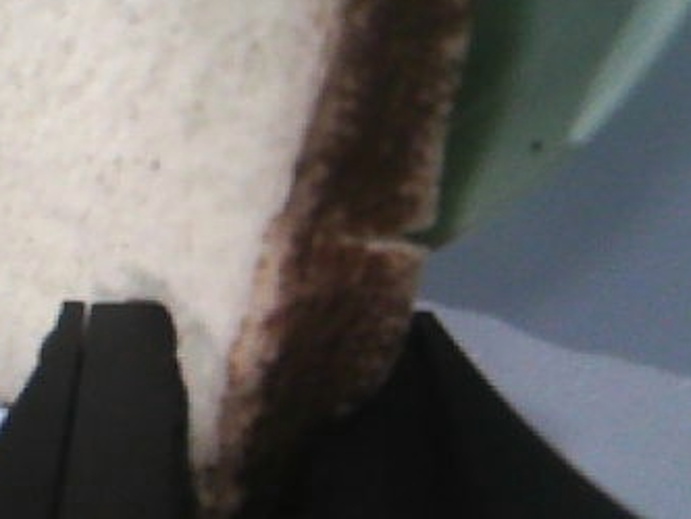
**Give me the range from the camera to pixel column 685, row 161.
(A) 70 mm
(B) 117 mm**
(B)

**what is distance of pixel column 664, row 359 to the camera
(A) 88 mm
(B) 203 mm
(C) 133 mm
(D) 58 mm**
(C)

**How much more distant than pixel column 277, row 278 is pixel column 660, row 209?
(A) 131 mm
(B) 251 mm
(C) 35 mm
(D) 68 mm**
(C)

